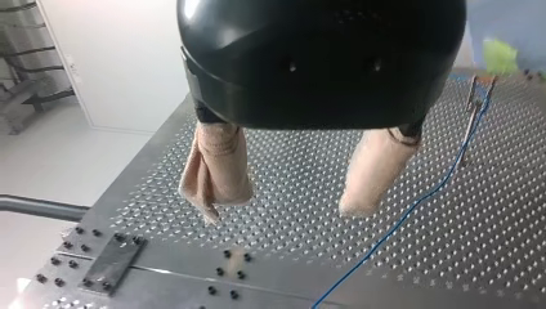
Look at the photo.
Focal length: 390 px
estimated depth of the spot at (62, 260): 57.8 cm.
foreground pick, the spot at (411, 250) vs the spot at (253, 143): The spot at (411, 250).
the spot at (519, 232) ↔ the spot at (106, 66) distance: 172.9 cm.
the spot at (80, 74) depth from viewpoint: 184.2 cm.
the spot at (106, 66) depth from viewpoint: 176.9 cm.
